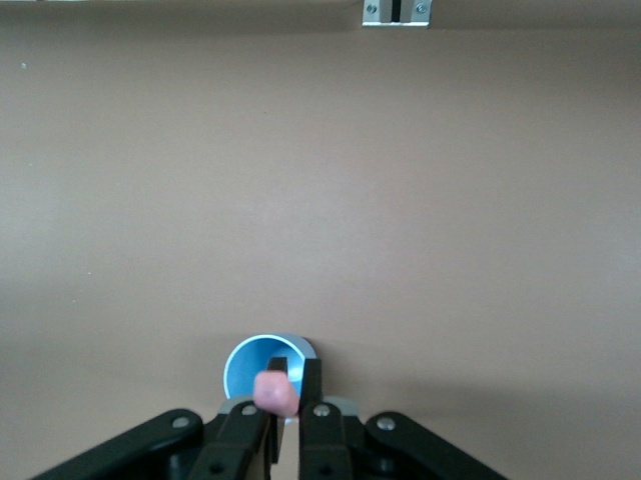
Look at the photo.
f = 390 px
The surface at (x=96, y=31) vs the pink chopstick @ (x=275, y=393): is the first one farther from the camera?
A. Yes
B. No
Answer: A
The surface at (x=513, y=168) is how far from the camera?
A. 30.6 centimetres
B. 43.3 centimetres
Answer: B
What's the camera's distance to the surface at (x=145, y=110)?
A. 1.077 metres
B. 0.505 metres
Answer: B
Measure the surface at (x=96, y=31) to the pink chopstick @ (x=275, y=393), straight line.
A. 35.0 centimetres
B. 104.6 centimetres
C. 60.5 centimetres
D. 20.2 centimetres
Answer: C
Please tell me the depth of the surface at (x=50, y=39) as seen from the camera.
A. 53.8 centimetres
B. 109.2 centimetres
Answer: A
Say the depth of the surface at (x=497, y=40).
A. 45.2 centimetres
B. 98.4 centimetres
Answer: A
